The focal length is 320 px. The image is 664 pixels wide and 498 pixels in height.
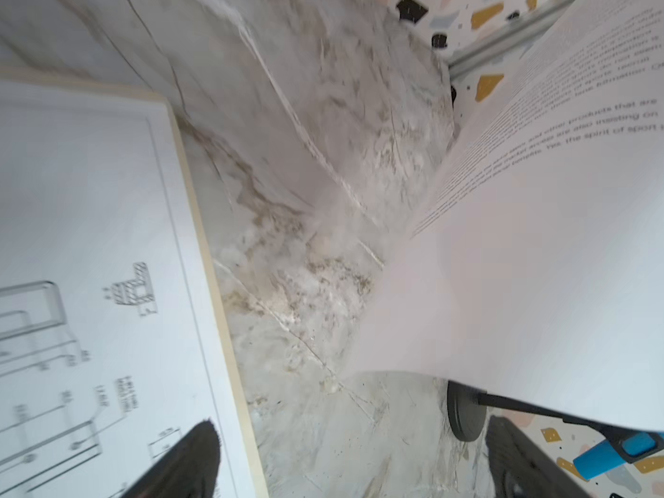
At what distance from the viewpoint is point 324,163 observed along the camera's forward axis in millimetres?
307

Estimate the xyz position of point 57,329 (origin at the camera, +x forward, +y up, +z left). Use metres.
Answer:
(0.162, -0.036, 0.131)

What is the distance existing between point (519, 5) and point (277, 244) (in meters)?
0.530

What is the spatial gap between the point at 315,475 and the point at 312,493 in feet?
0.039

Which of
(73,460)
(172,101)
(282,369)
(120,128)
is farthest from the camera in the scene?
(282,369)

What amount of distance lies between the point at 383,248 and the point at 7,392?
0.968ft

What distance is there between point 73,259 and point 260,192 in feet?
0.393

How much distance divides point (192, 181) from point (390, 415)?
0.282 metres

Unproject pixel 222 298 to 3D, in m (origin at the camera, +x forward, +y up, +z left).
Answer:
(0.221, -0.032, 0.073)

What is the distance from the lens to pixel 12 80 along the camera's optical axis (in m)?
0.165

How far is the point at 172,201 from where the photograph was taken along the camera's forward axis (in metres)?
0.206

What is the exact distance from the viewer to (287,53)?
0.291 metres

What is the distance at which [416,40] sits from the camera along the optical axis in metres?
0.479

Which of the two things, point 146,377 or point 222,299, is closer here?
point 146,377

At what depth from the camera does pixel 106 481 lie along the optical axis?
166mm

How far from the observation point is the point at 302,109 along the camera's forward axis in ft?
0.967

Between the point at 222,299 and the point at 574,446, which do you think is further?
the point at 574,446

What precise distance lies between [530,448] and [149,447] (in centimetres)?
19.2

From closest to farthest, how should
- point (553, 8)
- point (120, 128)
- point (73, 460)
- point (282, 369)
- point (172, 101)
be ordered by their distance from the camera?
point (73, 460) → point (120, 128) → point (172, 101) → point (282, 369) → point (553, 8)

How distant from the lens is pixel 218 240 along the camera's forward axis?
0.224 metres

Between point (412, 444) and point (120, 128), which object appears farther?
point (412, 444)

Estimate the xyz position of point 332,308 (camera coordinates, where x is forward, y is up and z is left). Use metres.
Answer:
(0.292, -0.052, -0.002)

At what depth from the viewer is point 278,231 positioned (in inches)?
10.25
